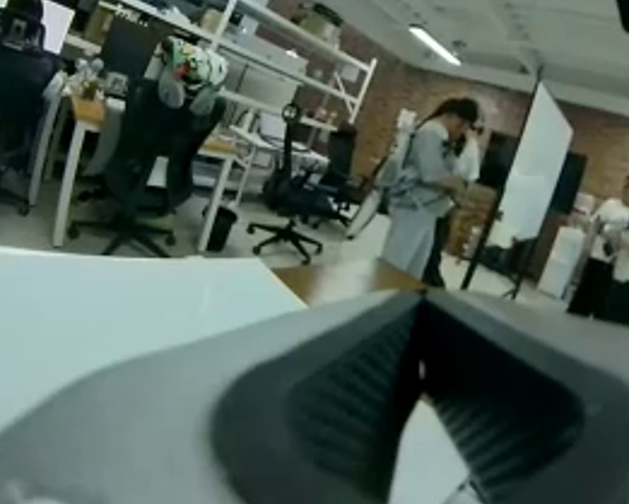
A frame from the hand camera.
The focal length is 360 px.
Along the viewing direction, how far away is the point at x=550, y=138? about 1.70 meters
What's the depth of the point at x=365, y=283 in this frame? about 1.24 meters
Please report the distance between the lens and the point at x=150, y=242. about 2.05 meters
